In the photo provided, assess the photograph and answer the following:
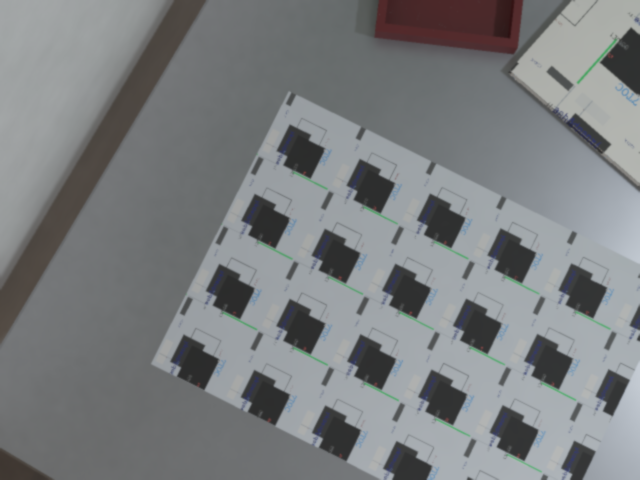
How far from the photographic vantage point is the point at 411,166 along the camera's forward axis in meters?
0.992

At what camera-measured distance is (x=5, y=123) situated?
2.674 ft

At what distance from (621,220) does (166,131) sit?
0.319 metres

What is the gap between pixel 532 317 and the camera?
0.984 m

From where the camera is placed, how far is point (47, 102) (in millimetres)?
873

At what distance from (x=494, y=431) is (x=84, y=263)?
0.302m

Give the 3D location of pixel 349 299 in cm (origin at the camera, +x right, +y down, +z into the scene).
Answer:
(2.0, 4.1, 98.5)

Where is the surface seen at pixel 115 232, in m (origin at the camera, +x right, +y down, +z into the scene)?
(-0.140, -0.005, 0.989)

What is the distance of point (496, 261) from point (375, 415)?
0.439ft

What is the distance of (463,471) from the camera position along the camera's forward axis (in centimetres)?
97.5

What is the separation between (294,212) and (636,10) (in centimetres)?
27.3

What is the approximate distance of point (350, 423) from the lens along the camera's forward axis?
97.8cm

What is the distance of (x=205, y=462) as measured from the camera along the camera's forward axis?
97.6 cm

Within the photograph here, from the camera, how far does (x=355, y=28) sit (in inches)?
39.39

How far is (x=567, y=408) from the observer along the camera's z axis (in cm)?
97.9

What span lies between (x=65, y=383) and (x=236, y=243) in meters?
0.150

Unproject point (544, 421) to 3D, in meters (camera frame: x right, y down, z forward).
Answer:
(0.152, 0.123, 0.978)

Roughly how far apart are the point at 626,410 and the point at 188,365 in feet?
0.982
